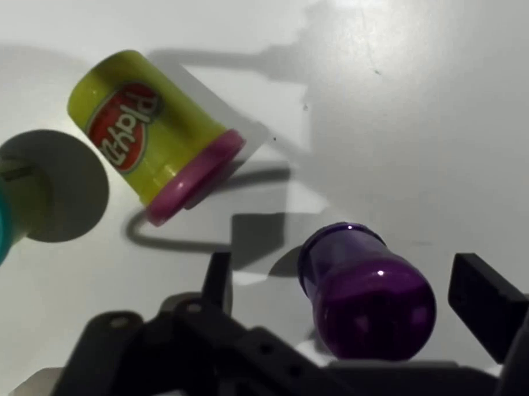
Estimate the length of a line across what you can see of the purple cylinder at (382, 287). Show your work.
Physical size ~ 3.9 cm
Opposite edges: (312, 311), (421, 274)
Size in the image = sqrt((421 - 312)**2 + (311 - 274)**2) = 115 px
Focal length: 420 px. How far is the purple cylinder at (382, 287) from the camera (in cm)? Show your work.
Distance = focal length * physical size / size in the image = 420 * 3.9 / 115 = 14.2 cm
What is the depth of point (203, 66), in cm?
18.7
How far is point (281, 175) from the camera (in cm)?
20.1
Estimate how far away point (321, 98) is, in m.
0.194
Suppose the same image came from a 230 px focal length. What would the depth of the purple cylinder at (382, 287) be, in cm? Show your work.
Distance = focal length * physical size / size in the image = 230 * 3.9 / 115 = 7.8 cm
